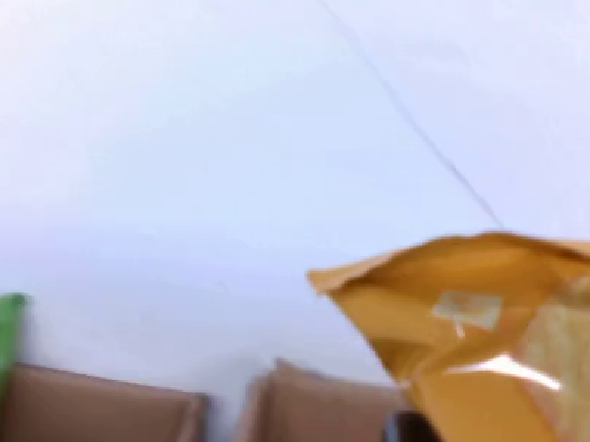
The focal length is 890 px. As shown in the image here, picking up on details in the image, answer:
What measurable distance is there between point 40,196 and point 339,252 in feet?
0.376

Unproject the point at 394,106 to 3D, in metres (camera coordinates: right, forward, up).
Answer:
(0.032, 0.291, 0.037)

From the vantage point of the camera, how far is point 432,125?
11.50 inches

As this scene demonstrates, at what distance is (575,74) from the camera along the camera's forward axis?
0.276m

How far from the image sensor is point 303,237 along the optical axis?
1.061 feet

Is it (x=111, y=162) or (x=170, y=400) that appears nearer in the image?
(x=111, y=162)

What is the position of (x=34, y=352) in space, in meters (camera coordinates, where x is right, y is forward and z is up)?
(-0.111, 0.378, -0.057)

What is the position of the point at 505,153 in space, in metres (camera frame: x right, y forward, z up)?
(0.068, 0.293, 0.022)

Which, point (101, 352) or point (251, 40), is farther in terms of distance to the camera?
point (101, 352)

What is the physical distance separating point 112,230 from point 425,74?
132 mm

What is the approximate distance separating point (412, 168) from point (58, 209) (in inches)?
5.28

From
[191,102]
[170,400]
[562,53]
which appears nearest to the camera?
[562,53]

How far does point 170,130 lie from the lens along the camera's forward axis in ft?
1.013

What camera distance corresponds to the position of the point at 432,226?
1.023 feet

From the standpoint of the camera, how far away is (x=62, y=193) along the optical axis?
332 mm

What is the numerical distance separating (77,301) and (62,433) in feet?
0.193

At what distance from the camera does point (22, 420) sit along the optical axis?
36.9 cm

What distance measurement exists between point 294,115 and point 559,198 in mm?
91

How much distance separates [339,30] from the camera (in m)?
0.280

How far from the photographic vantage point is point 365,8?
27.5 cm

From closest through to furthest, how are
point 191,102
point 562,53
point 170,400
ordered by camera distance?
point 562,53 → point 191,102 → point 170,400

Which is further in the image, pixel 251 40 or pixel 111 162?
pixel 111 162

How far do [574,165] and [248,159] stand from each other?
10.7 centimetres
